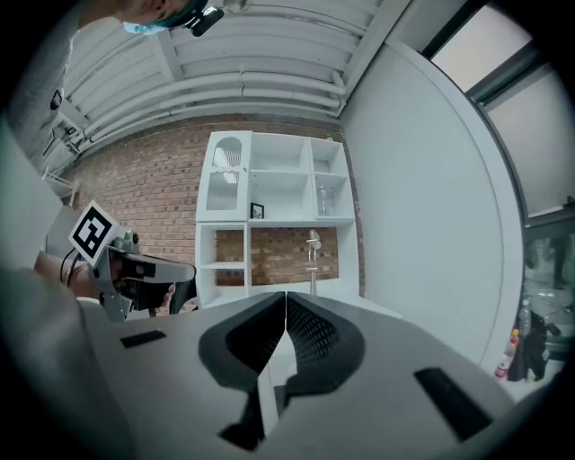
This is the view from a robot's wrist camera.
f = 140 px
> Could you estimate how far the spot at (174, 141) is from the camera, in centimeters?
102.5
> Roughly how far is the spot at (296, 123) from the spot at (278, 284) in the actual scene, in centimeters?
162.1
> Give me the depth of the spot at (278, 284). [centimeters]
99.8
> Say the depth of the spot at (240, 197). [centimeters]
73.5
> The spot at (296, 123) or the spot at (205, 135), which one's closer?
spot at (205, 135)
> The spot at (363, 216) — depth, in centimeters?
118.5
